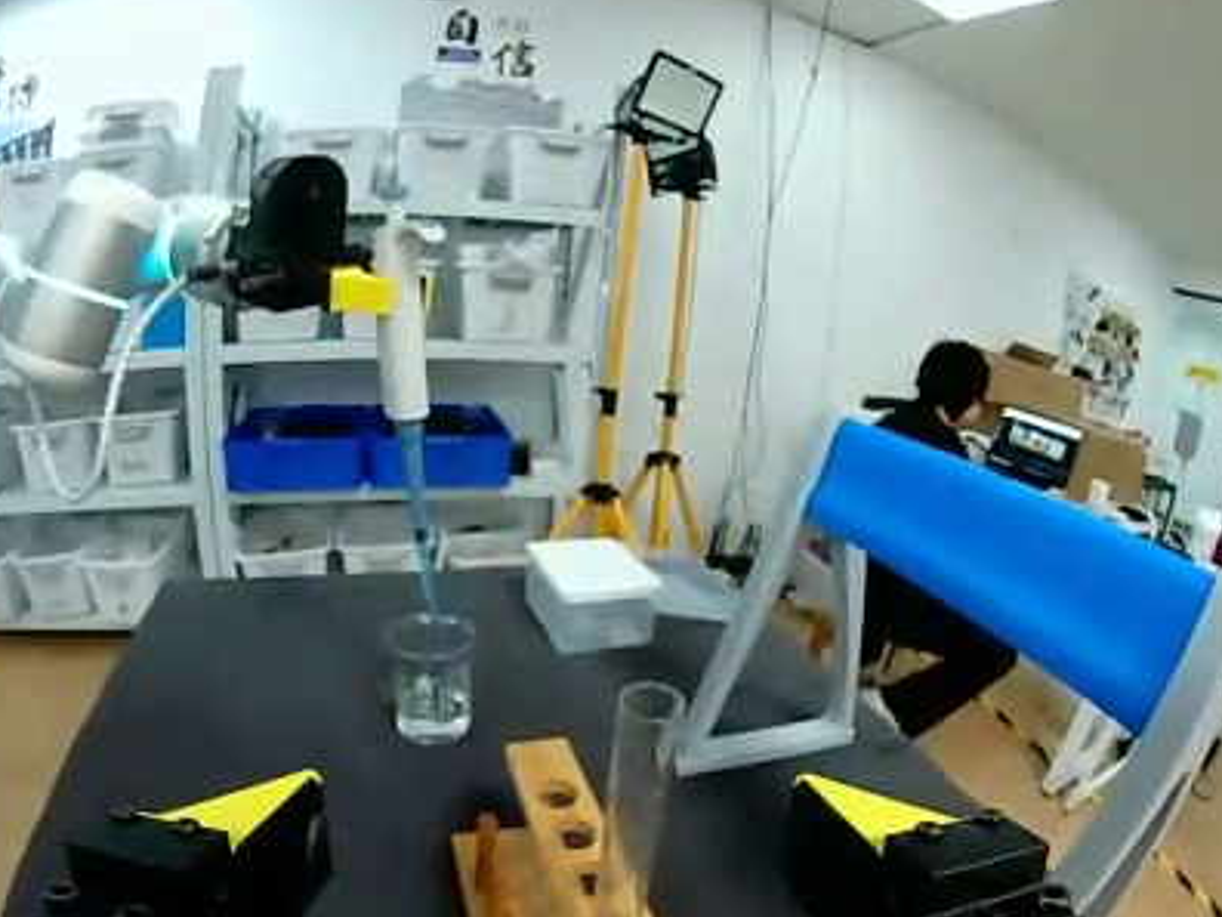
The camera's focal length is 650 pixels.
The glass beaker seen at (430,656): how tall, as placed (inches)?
3.3 inches
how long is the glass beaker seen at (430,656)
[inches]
3.9 inches
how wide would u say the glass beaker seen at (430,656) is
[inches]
2.2 inches
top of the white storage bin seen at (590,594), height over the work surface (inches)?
2.4 inches
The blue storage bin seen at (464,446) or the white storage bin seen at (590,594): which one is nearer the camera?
the white storage bin
